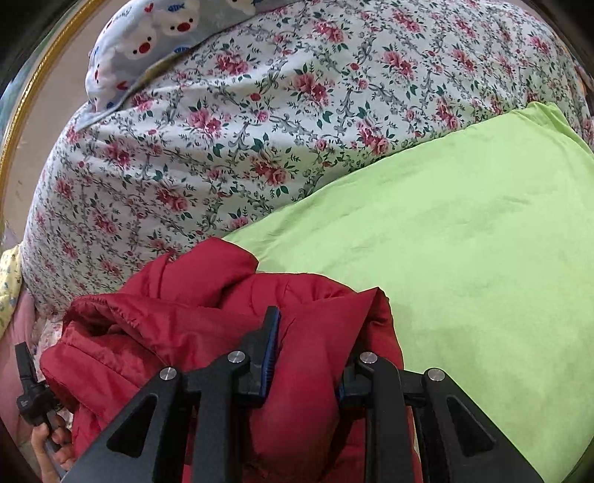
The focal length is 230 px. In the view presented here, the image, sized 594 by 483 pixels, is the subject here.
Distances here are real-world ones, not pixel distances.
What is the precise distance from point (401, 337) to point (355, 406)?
0.102 metres

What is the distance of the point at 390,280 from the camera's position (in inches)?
7.36

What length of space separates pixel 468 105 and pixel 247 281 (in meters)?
0.431

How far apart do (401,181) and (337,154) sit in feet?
0.294

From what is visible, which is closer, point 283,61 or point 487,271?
point 487,271

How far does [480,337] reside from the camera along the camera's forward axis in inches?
4.61

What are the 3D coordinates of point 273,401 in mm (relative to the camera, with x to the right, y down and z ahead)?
(-9, 51, 67)

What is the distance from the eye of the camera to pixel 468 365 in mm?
112

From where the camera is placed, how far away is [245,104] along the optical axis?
0.807 ft

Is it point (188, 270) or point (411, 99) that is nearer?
point (188, 270)

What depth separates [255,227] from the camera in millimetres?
315

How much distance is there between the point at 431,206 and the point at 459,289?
0.100 meters

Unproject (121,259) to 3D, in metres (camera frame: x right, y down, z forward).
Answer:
(-0.325, 0.008, 0.321)

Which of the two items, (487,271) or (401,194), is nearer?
(487,271)

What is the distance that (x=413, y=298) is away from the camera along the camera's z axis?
0.166 m

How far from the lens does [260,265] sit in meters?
0.287

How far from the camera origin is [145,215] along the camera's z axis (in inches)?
11.33

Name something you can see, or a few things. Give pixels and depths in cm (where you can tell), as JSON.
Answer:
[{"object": "green sheet", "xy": [464, 242], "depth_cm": 16.8}, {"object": "rose-printed cover", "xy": [223, 130], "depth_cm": 24.9}, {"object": "red jacket", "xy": [178, 327]}]
